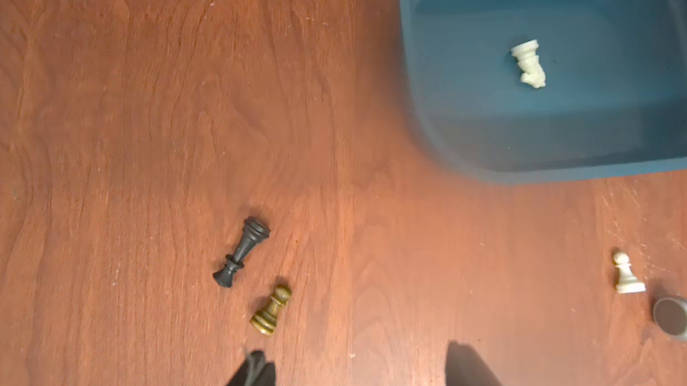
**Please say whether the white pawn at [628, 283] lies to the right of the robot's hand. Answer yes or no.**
yes

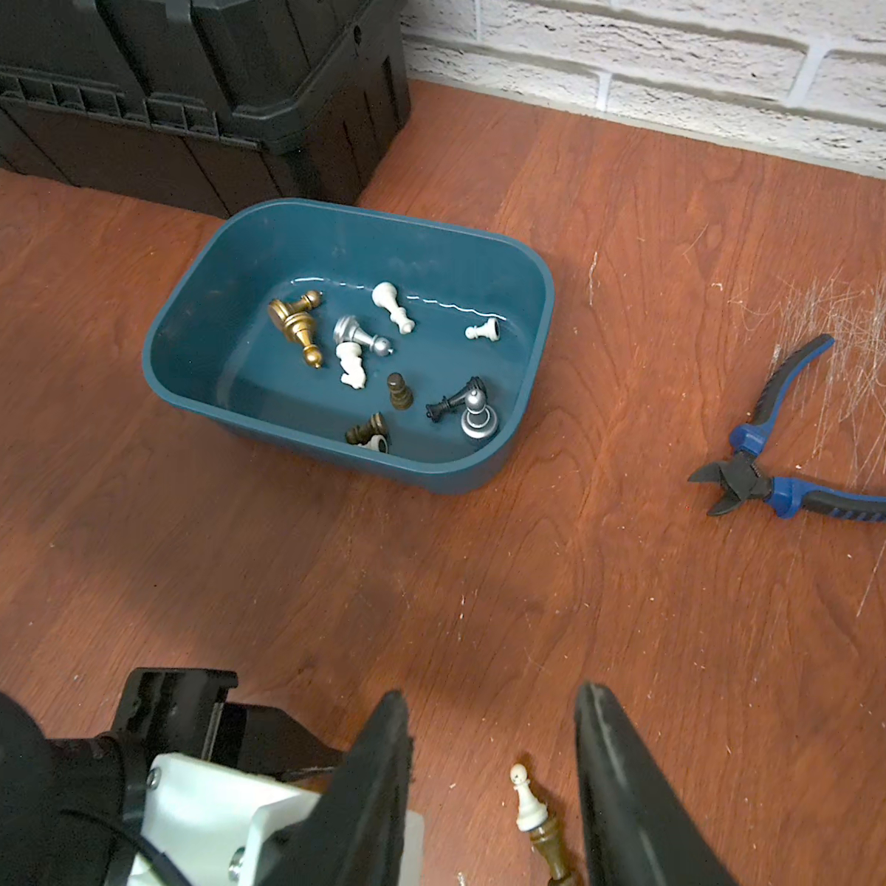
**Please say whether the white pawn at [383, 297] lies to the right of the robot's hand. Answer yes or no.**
no

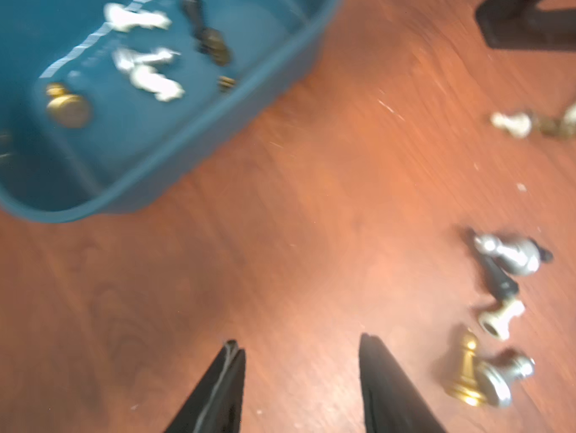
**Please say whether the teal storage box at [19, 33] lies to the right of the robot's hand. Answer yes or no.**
no

